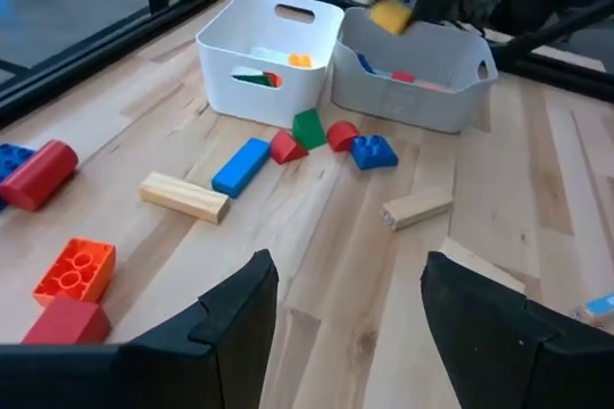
Is the orange brick at pixel 79,274 left or right of the robot hand? Answer in JSON.
Answer: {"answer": "left"}
Relative to my gripper, is the green block at pixel 308,134 on the left or the right? Answer in JSON.
Answer: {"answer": "left"}
What's the vertical misalignment between the gripper heading and the orange brick at pixel 79,274, seen in the wrist cam in centimetres? Round it. Answer in JSON. Count up as positive.
Answer: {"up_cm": -7}
how much further does the gripper need to advance to be level with the orange brick at pixel 79,274
(in centimetres) Round it. Answer in JSON.
Answer: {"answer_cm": 12}
